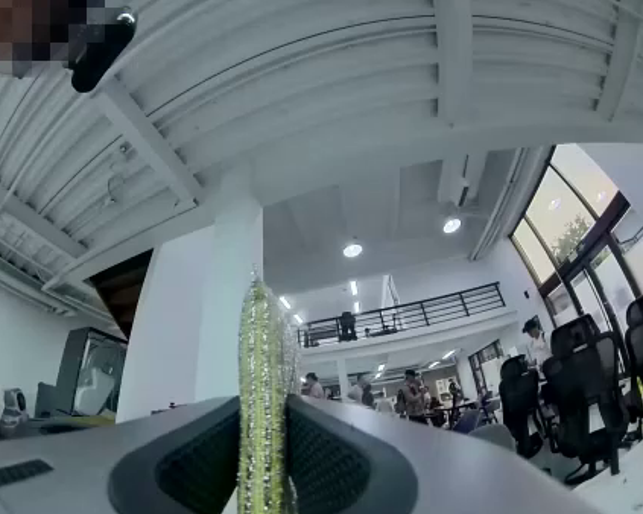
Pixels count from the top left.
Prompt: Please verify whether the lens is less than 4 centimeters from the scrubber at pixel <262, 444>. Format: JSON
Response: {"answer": false}

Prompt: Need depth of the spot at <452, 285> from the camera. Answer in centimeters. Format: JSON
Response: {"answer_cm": 603.1}

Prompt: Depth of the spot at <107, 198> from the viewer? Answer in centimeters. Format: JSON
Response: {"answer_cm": 139.4}

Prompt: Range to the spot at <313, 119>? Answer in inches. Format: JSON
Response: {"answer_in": 55.7}

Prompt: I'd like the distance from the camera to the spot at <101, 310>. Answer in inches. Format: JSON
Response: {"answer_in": 94.3}

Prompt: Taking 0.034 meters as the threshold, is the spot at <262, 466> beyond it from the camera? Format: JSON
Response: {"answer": true}

